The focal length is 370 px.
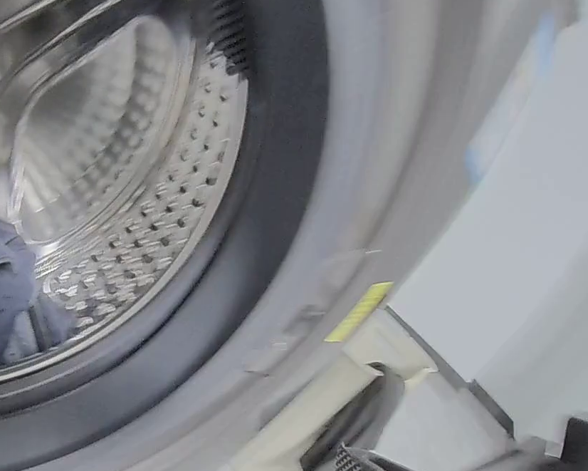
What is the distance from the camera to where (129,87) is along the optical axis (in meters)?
0.371

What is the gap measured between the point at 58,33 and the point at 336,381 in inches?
23.16

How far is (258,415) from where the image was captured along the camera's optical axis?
0.941 ft

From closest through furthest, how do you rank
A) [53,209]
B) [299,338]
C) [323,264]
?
[323,264], [299,338], [53,209]

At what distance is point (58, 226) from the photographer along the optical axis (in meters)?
0.370

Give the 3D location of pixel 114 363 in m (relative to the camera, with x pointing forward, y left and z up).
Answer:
(0.213, 0.113, -0.085)

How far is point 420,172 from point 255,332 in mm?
121

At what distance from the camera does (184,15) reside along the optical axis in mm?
354

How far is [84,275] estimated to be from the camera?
14.66 inches

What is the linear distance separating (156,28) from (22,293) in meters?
0.310

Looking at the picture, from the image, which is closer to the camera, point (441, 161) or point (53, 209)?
point (441, 161)

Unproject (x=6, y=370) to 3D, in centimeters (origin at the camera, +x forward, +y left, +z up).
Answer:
(18.8, 18.9, -9.2)

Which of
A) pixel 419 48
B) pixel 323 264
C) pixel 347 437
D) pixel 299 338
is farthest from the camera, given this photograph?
pixel 347 437

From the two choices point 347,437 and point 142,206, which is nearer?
point 142,206

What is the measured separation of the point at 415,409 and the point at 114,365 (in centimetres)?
158.1

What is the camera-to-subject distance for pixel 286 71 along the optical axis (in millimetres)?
140

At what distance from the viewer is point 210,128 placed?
1.248ft

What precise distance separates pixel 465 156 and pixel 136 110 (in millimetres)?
340

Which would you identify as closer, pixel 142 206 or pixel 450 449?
pixel 142 206

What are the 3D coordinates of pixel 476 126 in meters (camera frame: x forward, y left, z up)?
(0.214, -0.107, 0.061)

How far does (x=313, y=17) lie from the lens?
0.116 m

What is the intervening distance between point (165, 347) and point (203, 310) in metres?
0.035

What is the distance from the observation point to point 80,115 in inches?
13.10
